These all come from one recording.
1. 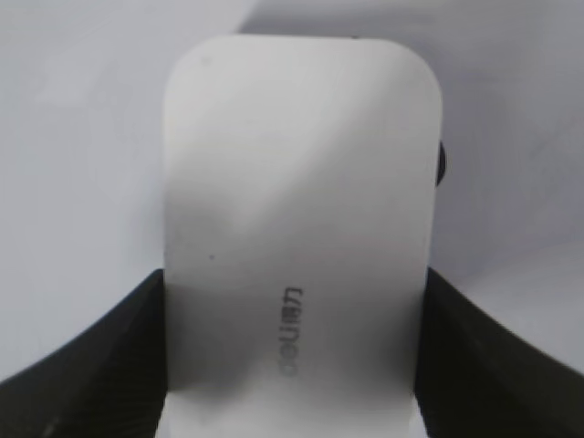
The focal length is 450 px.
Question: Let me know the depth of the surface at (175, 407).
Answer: 4.2 inches

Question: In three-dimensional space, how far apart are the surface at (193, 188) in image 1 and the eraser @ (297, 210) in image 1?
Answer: 0.9 inches

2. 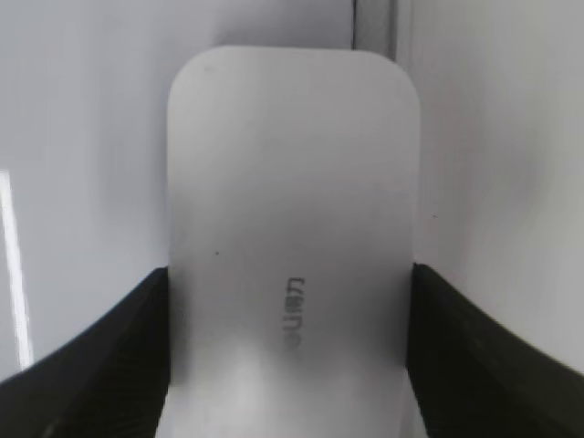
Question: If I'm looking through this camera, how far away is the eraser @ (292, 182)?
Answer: 4.1 inches

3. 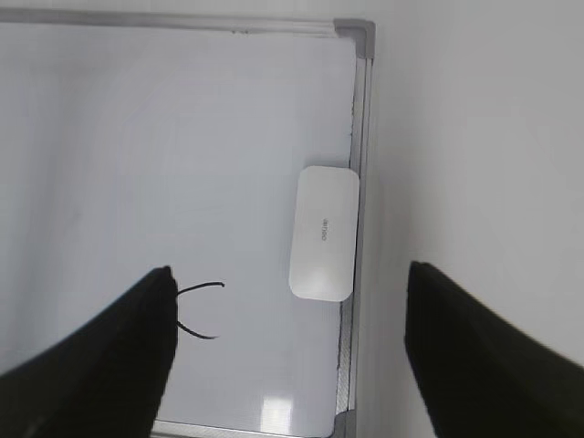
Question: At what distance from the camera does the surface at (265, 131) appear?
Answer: 19.8 inches

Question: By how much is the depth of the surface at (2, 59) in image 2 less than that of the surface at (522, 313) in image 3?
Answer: 11.2 inches

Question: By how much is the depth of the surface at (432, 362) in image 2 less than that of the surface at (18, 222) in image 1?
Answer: 2.5 inches

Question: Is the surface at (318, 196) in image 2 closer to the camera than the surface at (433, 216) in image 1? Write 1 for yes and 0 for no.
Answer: 1

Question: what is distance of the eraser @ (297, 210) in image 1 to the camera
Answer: 3.9 inches

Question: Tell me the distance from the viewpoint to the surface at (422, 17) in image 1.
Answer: 5.3 inches

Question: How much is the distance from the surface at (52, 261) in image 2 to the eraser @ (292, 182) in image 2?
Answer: 4.4 inches

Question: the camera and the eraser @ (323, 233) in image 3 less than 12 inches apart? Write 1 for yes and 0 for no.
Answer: 0

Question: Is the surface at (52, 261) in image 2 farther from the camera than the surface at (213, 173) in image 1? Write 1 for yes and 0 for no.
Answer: 1

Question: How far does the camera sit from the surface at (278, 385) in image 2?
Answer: 4.2 inches

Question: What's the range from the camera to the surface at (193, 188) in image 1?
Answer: 3.9 inches

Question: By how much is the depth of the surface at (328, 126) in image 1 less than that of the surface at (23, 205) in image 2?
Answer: 2.7 inches

